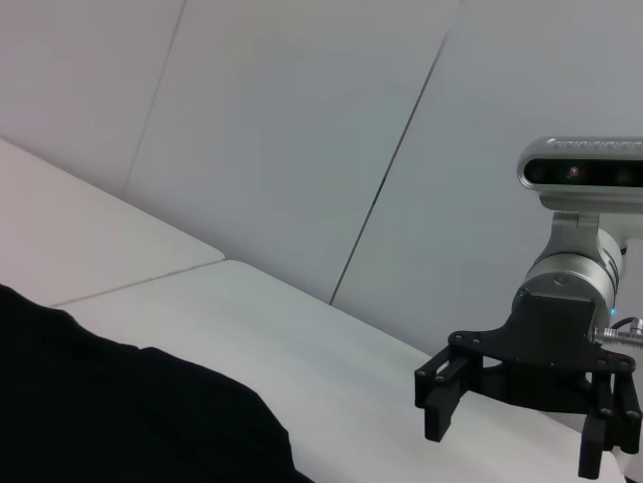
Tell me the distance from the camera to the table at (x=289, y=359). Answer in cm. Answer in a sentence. The scene depth at the table at (x=289, y=359) is 69.0 cm.
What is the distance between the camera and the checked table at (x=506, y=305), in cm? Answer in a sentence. I don't see any checked table in this image.
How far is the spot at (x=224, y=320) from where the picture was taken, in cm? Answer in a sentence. In camera coordinates, the spot at (x=224, y=320) has a depth of 72.0 cm.
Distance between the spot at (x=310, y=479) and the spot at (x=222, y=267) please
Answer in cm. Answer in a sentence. The 3D distance between the spot at (x=310, y=479) and the spot at (x=222, y=267) comes to 47.2 cm.
